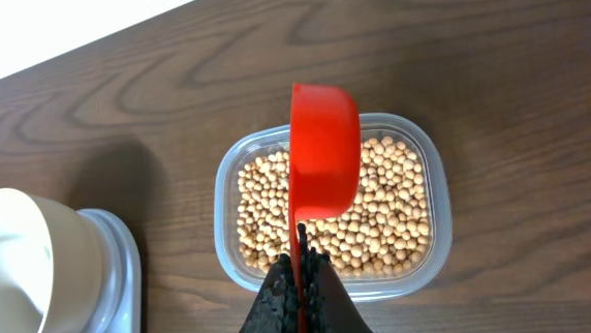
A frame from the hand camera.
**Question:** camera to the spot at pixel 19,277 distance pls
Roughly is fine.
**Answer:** 354 millimeters

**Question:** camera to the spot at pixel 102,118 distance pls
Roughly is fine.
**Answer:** 422 millimeters

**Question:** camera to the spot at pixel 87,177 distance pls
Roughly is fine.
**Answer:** 412 millimeters

